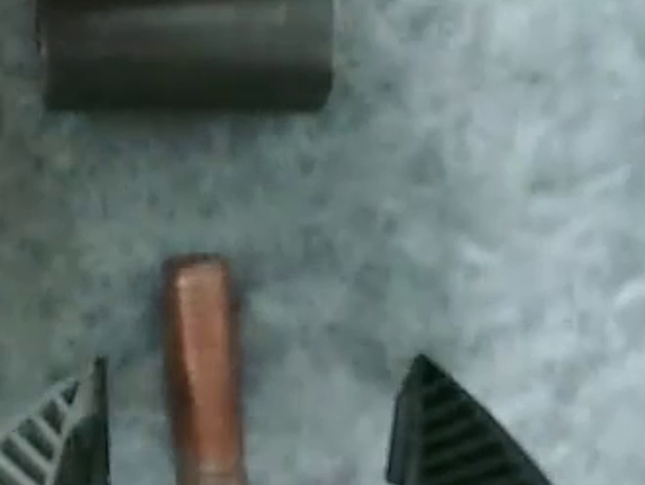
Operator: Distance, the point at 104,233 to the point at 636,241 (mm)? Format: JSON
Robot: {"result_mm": 76}
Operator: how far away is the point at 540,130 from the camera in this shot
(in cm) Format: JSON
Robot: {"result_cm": 12.9}
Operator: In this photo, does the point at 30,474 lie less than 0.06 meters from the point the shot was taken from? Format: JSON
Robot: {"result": false}
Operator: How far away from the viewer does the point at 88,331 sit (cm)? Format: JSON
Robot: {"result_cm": 12.0}
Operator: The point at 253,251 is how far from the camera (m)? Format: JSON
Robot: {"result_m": 0.123}
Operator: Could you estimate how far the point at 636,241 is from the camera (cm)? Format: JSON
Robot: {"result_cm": 13.4}
